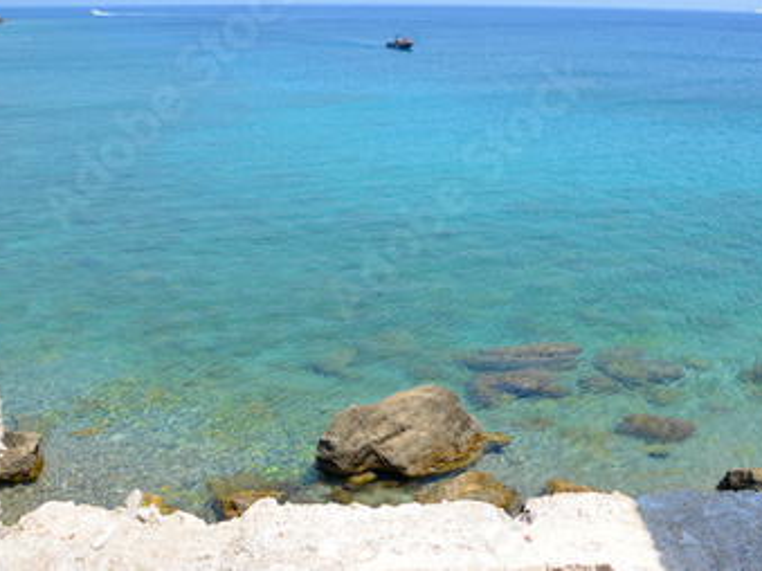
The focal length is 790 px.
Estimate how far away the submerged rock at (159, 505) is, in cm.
868.8
